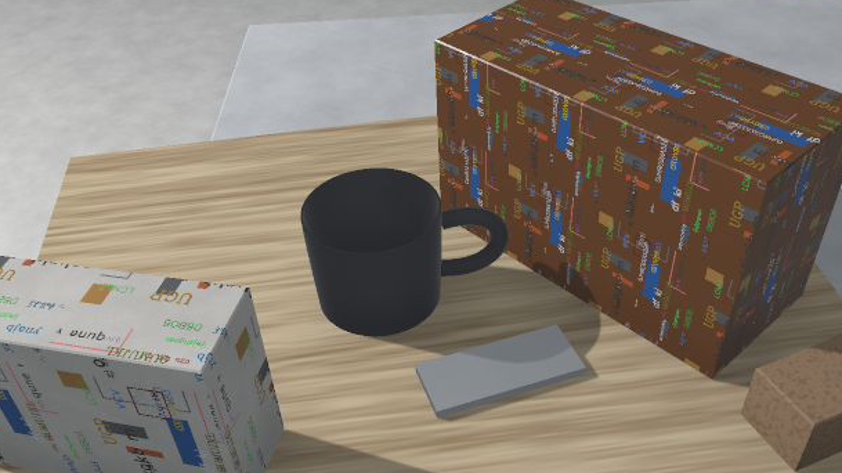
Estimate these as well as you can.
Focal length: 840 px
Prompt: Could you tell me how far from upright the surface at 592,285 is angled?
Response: 0°

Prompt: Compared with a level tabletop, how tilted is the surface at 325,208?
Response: 88°

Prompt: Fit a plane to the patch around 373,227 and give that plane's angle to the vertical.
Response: 3°

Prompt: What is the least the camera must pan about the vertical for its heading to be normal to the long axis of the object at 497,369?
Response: 19°

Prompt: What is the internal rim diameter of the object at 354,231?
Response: 0.07 meters

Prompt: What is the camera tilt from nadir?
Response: 51°

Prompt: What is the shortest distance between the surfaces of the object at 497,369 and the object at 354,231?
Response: 0.03 meters

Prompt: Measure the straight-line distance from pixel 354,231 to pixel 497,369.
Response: 0.13 meters

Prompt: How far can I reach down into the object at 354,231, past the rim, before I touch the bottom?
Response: 0.06 meters

